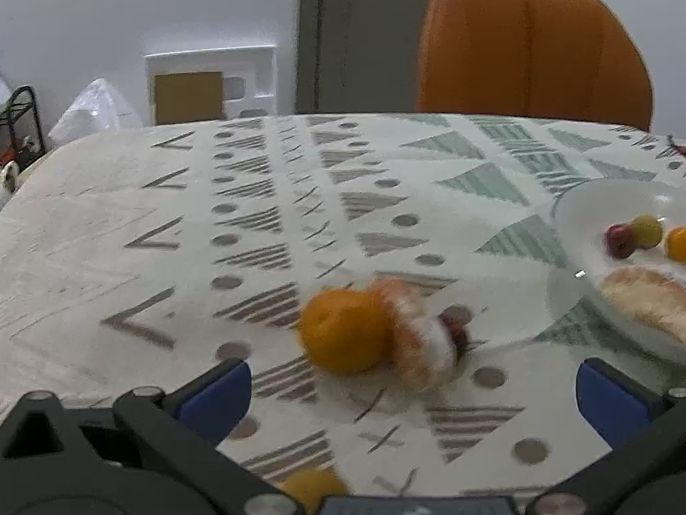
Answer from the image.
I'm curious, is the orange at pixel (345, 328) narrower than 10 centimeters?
Yes

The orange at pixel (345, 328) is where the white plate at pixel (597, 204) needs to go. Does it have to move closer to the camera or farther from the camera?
Closer

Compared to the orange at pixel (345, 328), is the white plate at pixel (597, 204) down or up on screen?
Up

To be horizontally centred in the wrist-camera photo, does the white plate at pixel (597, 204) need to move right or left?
Left

